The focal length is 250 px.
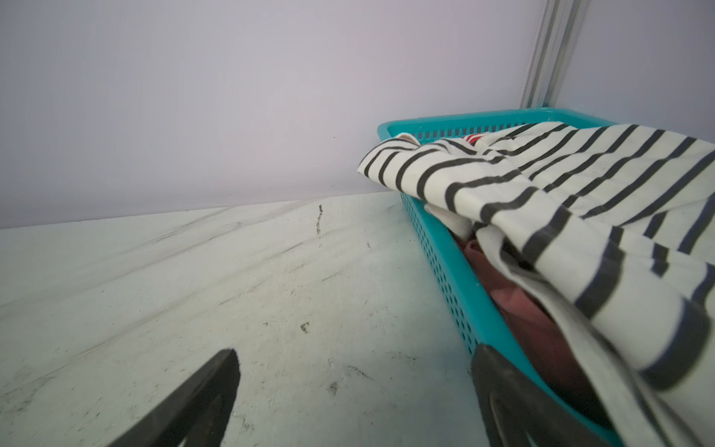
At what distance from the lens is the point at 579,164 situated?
0.23 metres

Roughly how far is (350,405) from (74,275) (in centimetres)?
36.0

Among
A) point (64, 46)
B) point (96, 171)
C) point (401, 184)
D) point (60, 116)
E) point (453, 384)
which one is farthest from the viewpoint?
point (96, 171)

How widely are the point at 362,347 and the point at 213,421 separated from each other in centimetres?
14.5

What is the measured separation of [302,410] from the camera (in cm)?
17.6

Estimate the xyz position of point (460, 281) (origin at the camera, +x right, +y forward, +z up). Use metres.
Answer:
(0.055, 0.129, -0.031)

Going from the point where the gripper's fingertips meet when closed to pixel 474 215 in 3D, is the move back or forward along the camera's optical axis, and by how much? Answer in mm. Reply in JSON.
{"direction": "forward", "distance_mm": 30}

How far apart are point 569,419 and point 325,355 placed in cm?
17.5

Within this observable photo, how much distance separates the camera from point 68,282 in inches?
11.46

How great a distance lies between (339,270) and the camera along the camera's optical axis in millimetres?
281

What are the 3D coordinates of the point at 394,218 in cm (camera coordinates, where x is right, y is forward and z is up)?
(5.7, 35.4, -0.2)

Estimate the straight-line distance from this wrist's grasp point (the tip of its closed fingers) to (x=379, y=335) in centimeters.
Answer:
13.3

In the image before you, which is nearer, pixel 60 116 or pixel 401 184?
pixel 401 184

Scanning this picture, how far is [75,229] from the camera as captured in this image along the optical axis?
38.2 cm

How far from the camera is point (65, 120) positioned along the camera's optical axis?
35.6 cm

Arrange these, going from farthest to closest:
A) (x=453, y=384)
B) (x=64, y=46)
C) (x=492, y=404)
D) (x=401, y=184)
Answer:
(x=64, y=46) > (x=453, y=384) > (x=401, y=184) > (x=492, y=404)

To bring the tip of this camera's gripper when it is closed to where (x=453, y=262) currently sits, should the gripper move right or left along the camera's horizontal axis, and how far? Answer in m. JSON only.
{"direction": "right", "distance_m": 0.057}

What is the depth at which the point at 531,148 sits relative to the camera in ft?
0.85

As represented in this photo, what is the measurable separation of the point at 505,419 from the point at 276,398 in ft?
0.53

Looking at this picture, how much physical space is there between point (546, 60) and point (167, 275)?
54.4cm

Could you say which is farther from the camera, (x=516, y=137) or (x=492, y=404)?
(x=516, y=137)

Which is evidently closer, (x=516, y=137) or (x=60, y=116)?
(x=516, y=137)

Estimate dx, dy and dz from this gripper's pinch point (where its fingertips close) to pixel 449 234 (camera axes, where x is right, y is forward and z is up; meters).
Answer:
(0.062, 0.066, 0.040)

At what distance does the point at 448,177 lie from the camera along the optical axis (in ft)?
0.45

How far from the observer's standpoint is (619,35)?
0.893 feet

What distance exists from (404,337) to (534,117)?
33.3 cm

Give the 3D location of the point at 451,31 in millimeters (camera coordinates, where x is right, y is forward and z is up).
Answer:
(129, 331, 228)
